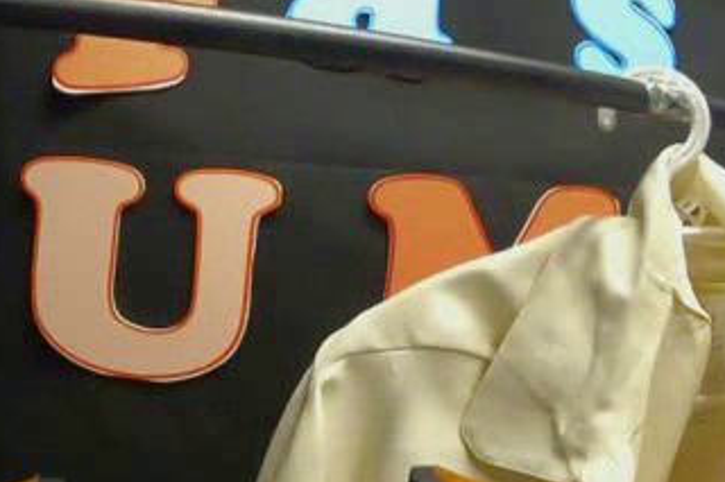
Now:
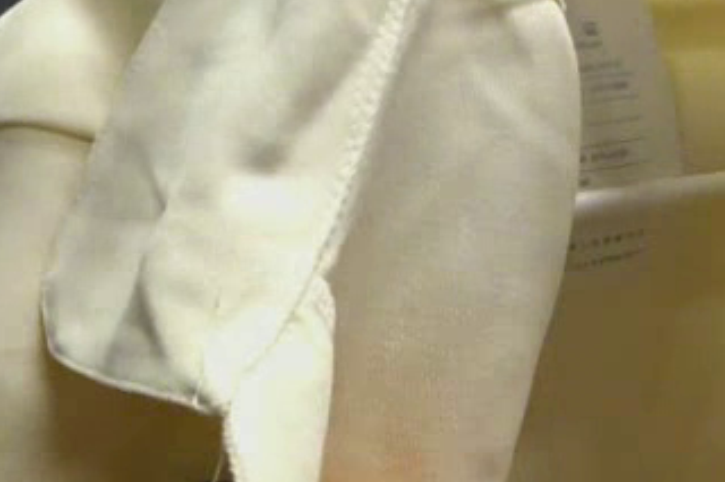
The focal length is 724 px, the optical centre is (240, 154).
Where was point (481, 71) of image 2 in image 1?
[654, 353]
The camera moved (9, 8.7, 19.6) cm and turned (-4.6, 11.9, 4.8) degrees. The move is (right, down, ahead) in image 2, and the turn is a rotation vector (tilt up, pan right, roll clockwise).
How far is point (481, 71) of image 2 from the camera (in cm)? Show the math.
Match in image 1: (654, 353)
Lens distortion: too large to triangulate
Depth: about 13.8 cm
